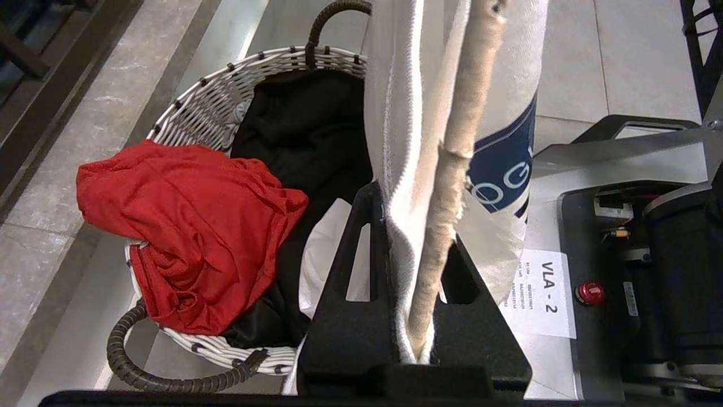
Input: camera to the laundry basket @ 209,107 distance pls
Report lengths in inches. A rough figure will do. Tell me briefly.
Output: Depth: 19 in.
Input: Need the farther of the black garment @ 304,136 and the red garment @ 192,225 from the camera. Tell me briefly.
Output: My answer is the black garment.
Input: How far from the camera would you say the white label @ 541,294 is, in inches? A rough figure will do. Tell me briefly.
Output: Roughly 17 in from the viewpoint.
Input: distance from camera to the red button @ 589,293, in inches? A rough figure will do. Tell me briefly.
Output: Somewhere near 17 in.
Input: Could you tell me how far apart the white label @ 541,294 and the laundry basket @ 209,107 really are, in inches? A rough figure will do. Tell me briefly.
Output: My estimate is 19 in.
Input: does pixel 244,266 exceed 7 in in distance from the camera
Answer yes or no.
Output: yes
